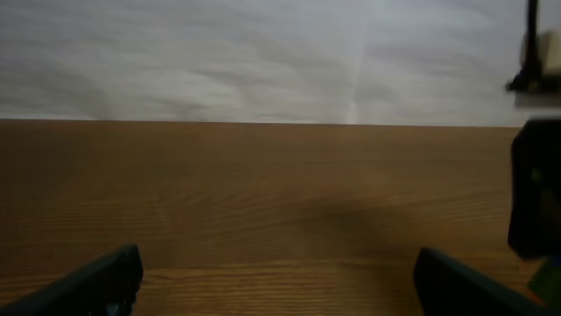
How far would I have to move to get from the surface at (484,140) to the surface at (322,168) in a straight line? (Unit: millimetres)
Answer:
Just about 434 mm.
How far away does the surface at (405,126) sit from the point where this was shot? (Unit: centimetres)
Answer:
That's 68.2 cm.
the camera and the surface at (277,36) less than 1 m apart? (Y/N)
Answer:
Y
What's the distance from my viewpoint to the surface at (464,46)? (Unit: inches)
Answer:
The camera is 24.0 in from the surface at (464,46).
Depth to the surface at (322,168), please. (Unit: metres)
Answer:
It's about 0.488 m away.
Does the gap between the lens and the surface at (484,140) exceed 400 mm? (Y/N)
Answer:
Y
